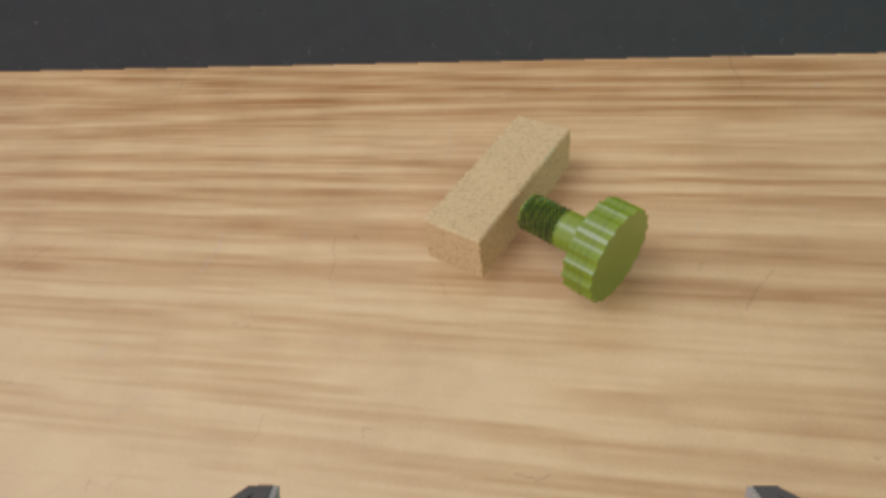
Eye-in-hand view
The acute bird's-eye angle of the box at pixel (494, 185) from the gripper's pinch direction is 57 degrees.
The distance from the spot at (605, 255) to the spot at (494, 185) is 6.2 cm.
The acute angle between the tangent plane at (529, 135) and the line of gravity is 90 degrees.
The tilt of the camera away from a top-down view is 44 degrees.
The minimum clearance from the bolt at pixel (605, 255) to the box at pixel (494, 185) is 0.6 cm.
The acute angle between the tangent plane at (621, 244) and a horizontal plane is 90 degrees.
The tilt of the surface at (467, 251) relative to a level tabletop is 90 degrees.
